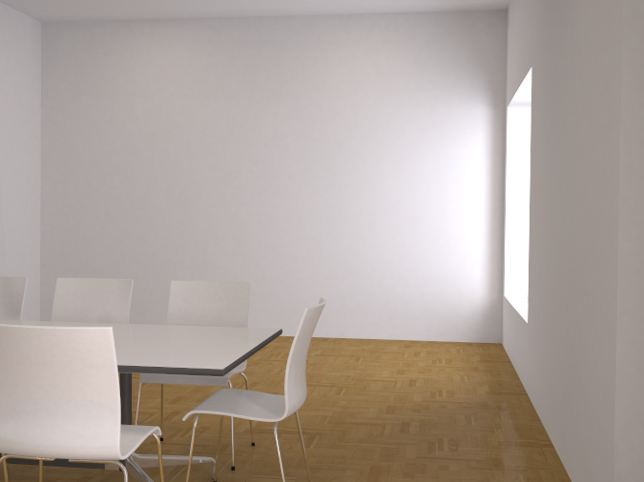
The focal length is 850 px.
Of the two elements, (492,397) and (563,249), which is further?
(492,397)

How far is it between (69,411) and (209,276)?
21.3ft

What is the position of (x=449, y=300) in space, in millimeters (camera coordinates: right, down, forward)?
(1356, 633, 9018)

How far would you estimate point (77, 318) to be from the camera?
4918mm

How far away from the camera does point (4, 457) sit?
301 cm

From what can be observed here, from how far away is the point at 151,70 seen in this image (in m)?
9.41

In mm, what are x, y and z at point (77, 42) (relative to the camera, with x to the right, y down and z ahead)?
(-2768, -2254, 9517)

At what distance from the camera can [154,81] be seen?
9408mm

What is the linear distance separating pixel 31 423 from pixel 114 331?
1.27 meters

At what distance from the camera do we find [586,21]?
3.99 m

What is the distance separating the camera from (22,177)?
9196 millimetres

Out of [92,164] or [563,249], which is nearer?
[563,249]

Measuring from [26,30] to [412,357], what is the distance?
5480 millimetres

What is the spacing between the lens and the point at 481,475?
4.31 metres

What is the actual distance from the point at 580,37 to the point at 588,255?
3.61 feet

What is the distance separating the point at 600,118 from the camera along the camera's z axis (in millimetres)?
3599

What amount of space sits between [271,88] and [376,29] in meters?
1.29

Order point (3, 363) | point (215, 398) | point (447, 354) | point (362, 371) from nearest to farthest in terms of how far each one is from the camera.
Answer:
point (3, 363), point (215, 398), point (362, 371), point (447, 354)

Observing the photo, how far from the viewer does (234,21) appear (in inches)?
365

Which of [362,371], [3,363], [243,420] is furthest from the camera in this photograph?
[362,371]

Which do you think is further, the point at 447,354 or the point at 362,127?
the point at 362,127

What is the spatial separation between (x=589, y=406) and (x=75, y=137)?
23.8 feet

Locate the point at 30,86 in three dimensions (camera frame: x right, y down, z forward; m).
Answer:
(-3.25, -1.72, 9.33)
